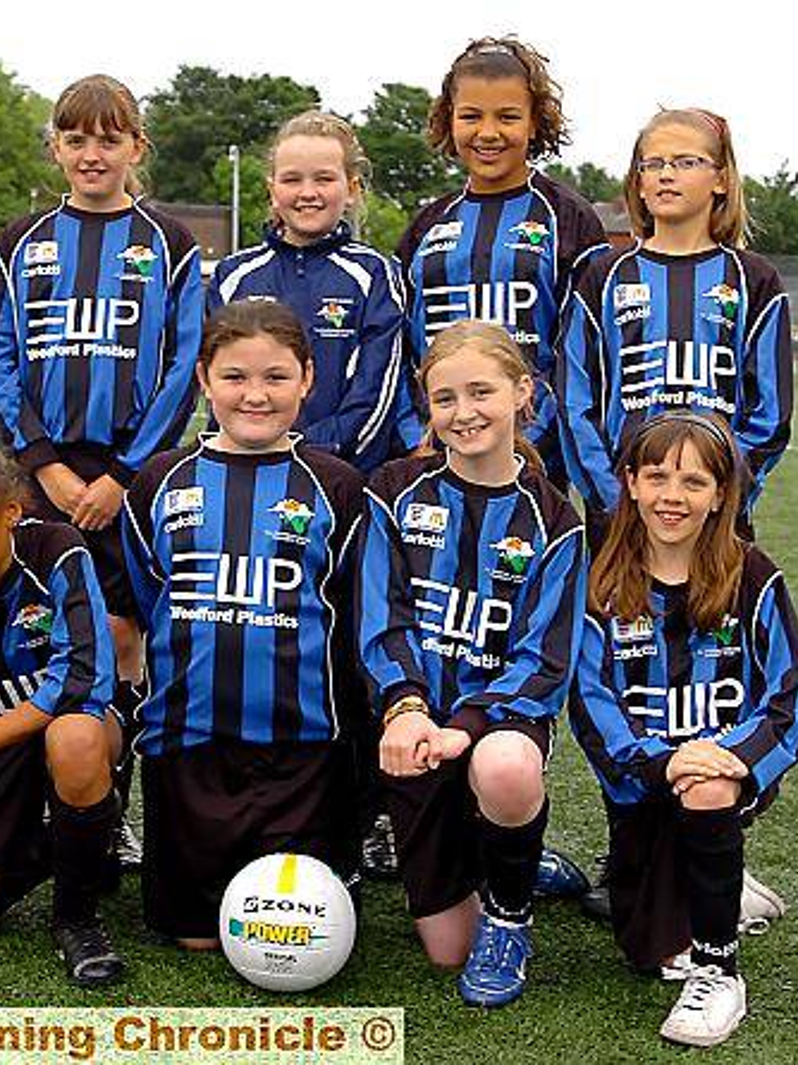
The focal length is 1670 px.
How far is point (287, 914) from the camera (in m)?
3.436
